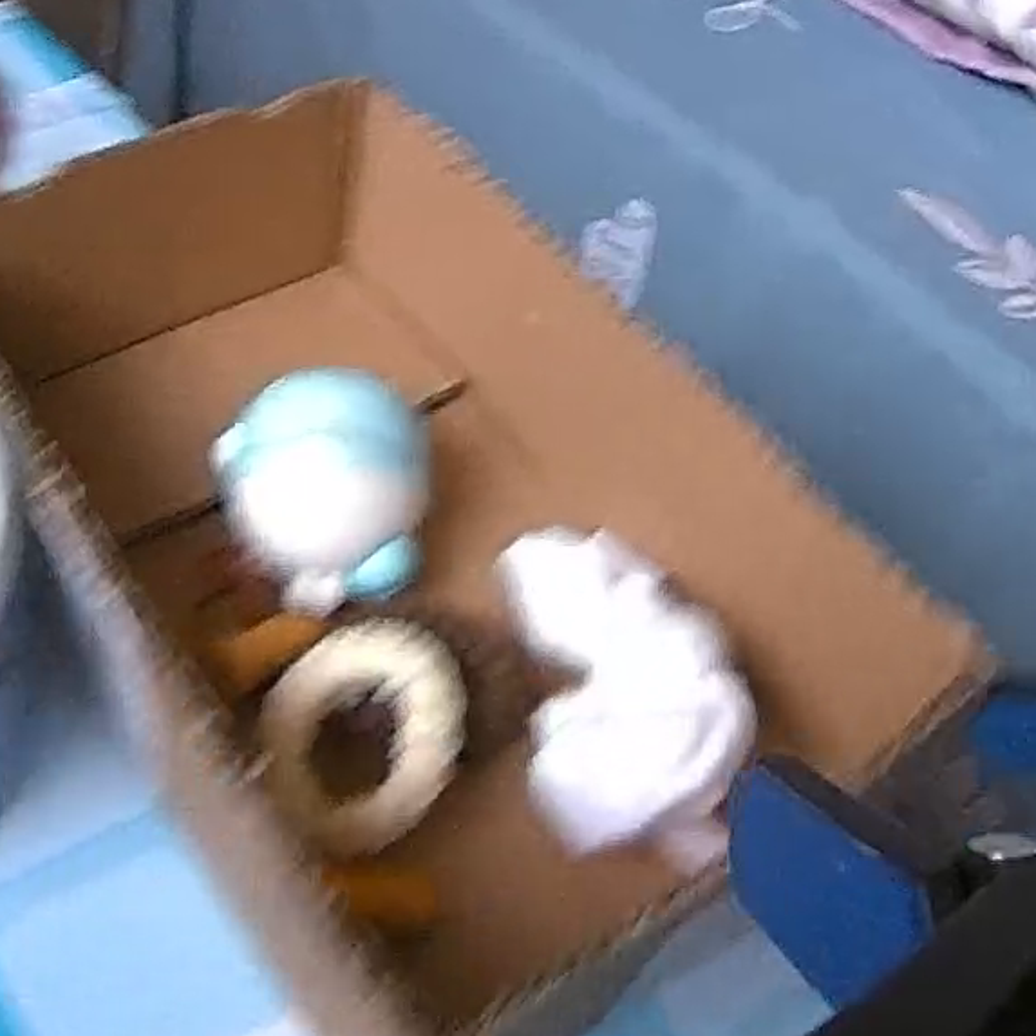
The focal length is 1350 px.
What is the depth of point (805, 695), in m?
0.28
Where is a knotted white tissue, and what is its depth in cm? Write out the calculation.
Pixel: (637, 751)
Opposite edges: (539, 709), (740, 681)
Span in the image = √((740 - 539)² + (709 - 681)²) = 203 px
Real span ≈ 4.1 cm
Distance from the camera = focal length × real span / span in the image = 1350 × 4.1 / 203 = 27.3 cm
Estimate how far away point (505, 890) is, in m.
0.27
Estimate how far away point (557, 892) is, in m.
0.27
